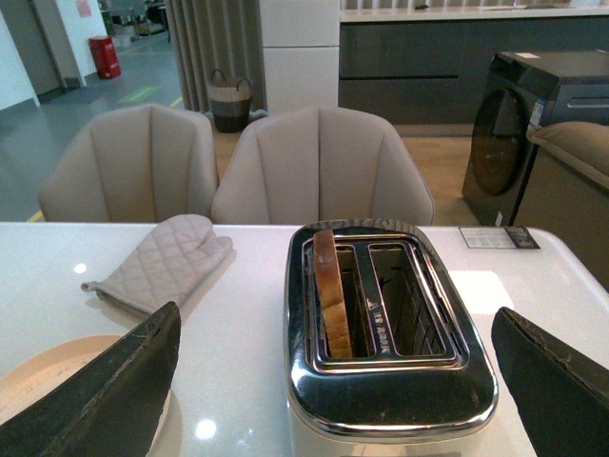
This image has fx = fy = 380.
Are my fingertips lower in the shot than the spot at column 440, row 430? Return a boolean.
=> False
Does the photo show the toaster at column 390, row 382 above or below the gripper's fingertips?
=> Below
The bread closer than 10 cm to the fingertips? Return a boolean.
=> False
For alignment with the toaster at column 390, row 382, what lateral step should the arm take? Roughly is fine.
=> Right 5 cm
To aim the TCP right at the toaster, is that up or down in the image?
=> Down
